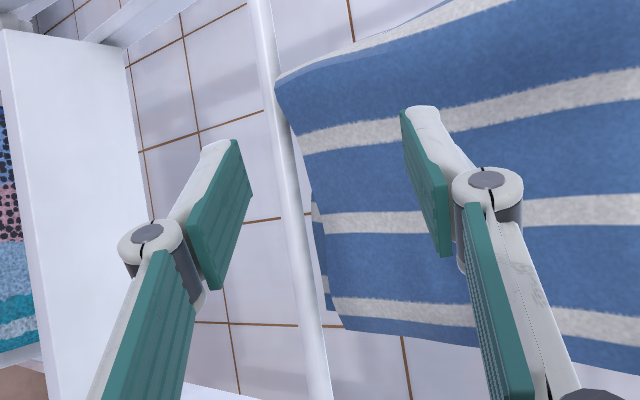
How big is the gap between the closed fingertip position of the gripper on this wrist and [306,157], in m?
0.172

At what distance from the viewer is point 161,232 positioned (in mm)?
132

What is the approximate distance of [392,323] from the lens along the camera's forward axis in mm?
335

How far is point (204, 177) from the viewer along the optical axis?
0.158m

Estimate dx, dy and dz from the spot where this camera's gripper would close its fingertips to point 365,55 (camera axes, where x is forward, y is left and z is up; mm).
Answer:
(114, -25, 74)

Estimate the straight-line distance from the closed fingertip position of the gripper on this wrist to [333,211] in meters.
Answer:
0.176

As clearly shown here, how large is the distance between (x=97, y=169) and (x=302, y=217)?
8.76 inches

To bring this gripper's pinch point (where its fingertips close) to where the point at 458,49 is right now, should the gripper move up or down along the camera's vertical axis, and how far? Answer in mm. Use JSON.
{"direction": "up", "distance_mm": 70}

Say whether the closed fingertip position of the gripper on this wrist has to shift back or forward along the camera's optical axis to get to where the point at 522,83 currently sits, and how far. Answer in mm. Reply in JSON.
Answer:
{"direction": "forward", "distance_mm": 78}

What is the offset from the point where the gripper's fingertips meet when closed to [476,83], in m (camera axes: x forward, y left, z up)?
(0.090, -0.081, 0.053)

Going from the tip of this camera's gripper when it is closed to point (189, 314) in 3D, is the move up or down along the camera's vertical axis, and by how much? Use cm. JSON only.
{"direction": "down", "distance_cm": 3.8}

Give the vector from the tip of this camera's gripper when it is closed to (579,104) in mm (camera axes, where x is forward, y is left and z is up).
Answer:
(64, -121, 37)

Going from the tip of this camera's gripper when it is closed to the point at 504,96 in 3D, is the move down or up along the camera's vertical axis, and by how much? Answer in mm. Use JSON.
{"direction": "up", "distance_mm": 45}

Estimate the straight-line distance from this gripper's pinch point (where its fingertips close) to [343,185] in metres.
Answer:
0.162

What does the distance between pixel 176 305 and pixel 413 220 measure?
210 mm

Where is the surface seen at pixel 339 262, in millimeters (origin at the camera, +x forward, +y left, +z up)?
(349, -14, -43)

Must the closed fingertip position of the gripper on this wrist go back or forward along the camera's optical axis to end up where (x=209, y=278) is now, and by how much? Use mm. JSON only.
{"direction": "back", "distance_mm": 27}

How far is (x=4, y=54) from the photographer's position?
41.6 centimetres

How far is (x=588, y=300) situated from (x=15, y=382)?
130.0cm

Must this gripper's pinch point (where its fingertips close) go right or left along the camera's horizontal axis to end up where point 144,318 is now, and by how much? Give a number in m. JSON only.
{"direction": "left", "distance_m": 0.037}
